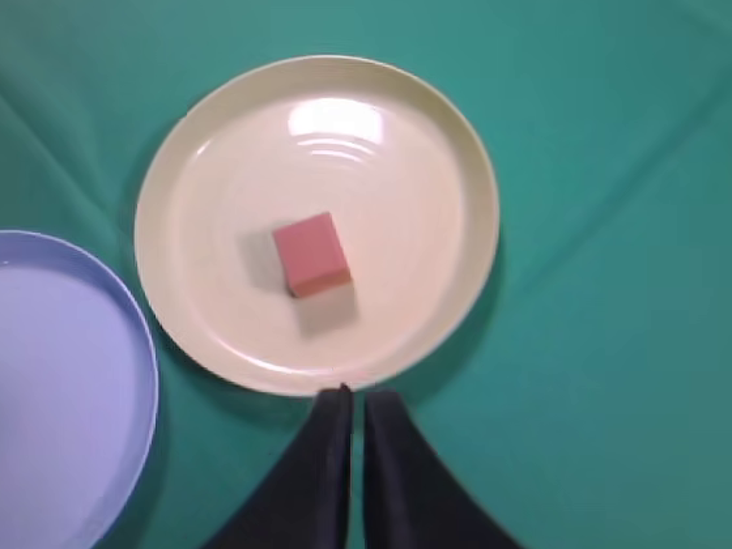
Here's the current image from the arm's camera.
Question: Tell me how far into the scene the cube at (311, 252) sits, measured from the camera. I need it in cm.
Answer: 32.8 centimeters

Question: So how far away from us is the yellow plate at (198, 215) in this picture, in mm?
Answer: 371 millimeters

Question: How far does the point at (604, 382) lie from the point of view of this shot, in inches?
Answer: 13.6 inches

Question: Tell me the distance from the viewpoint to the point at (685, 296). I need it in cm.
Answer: 35.3 centimeters

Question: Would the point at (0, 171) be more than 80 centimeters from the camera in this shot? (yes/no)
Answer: No

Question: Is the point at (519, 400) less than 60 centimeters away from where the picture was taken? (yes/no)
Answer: Yes

